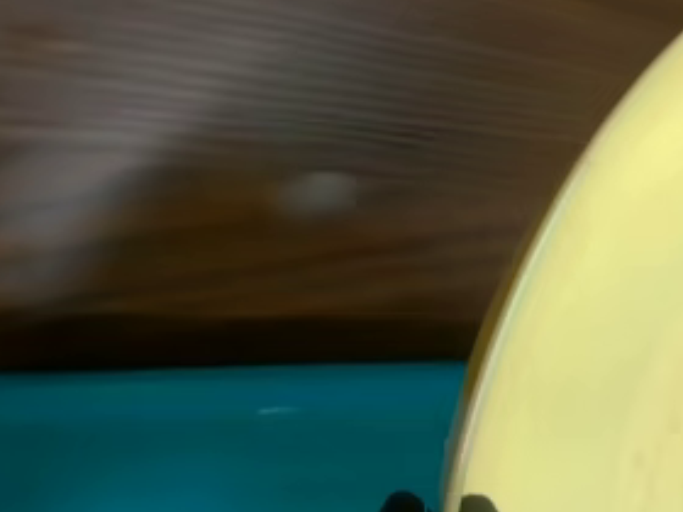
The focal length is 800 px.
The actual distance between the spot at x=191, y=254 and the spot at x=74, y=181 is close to 4 centimeters.
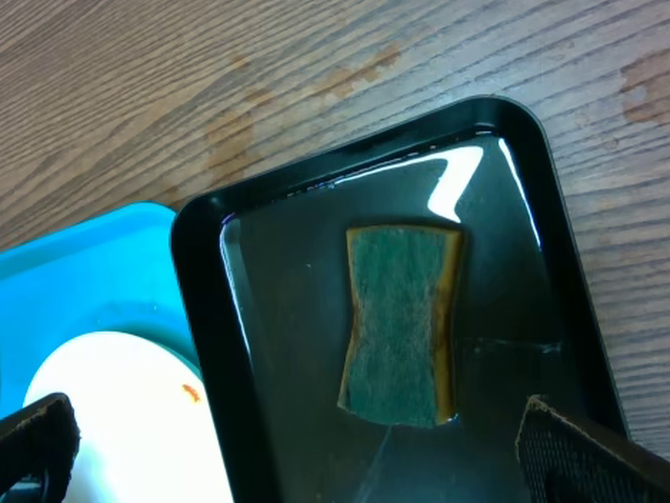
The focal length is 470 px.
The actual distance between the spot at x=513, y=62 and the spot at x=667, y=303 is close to 13 centimeters.
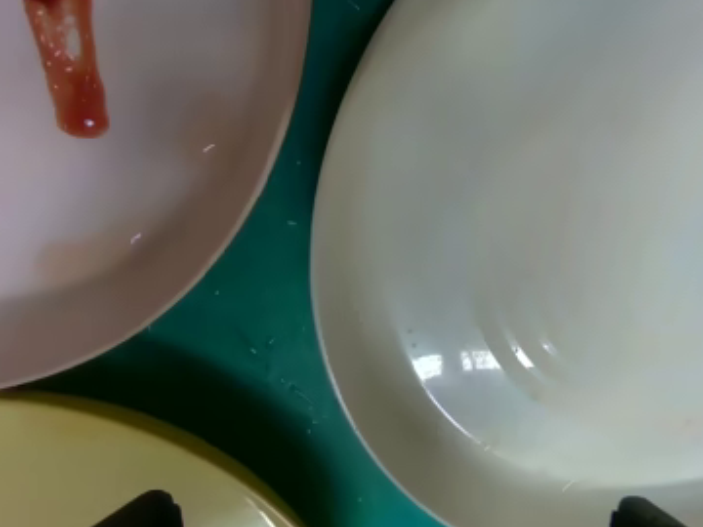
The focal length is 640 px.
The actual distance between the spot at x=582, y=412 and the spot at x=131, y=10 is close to 14 centimeters.
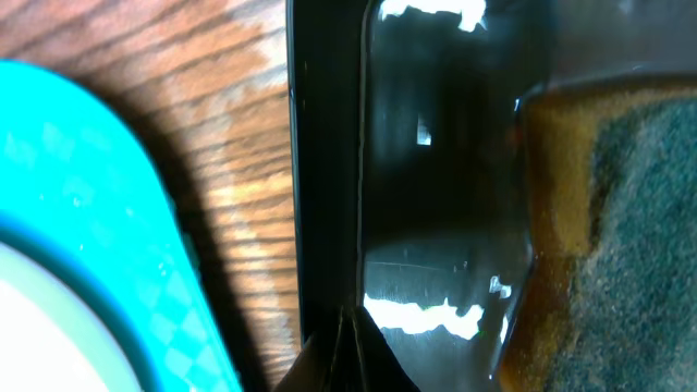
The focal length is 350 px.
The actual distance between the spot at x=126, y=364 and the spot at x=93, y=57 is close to 12 centimeters.
